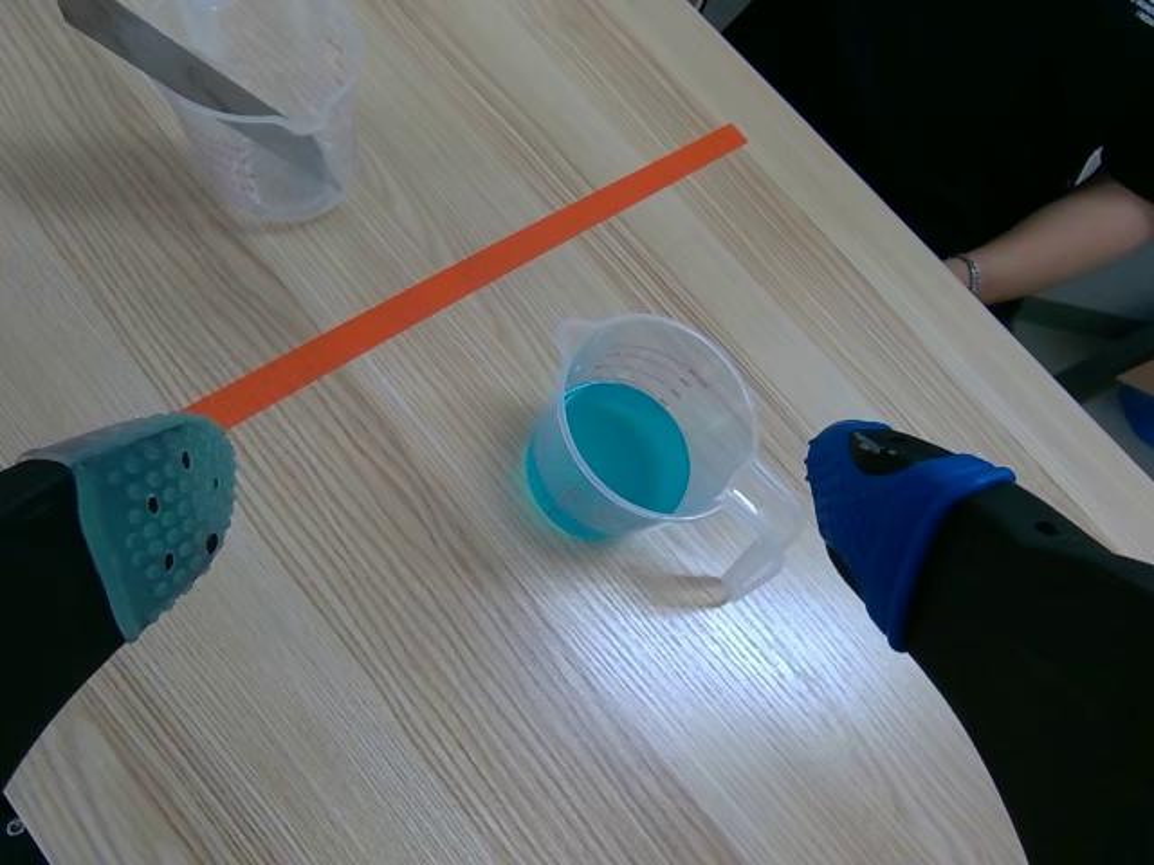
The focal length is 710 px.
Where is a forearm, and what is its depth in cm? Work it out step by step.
Location: (1100, 224)
Edges: (1044, 207), (1078, 275)
Size in the image = √((1078 − 1044)² + (275 − 207)²) = 76 px
Physical size ≈ 7.5 cm
Distance from the camera = focal length × physical size ÷ size in the image = 710 × 7.5 ÷ 76 = 70.1 cm
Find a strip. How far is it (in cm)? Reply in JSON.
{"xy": [327, 352], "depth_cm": 35.7}
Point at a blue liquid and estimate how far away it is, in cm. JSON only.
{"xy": [631, 442], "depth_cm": 35.9}
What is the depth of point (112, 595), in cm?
8.7
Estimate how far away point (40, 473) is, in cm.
7.8
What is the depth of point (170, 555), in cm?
9.6
